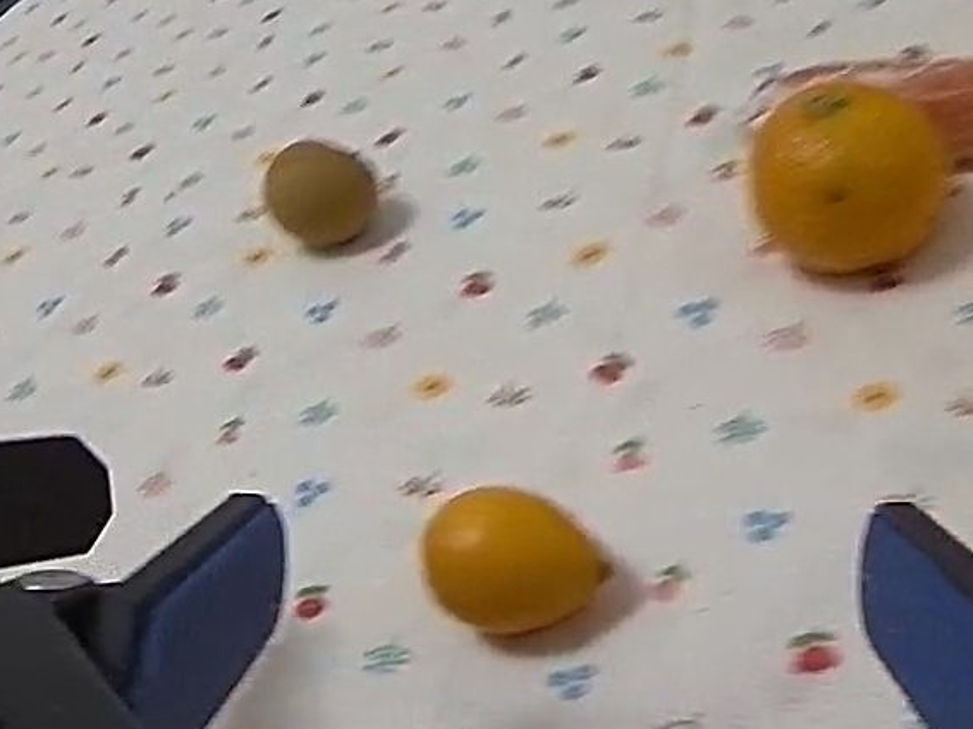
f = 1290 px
Is the orange located at (851, 167) too wide relative to a 0.74 inches gripper opening? Write 1 for yes and 0 for no. -> 1
Which way must the orange located at (851, 167) move to be centred horizontally in the photo, right or left? -> Left.
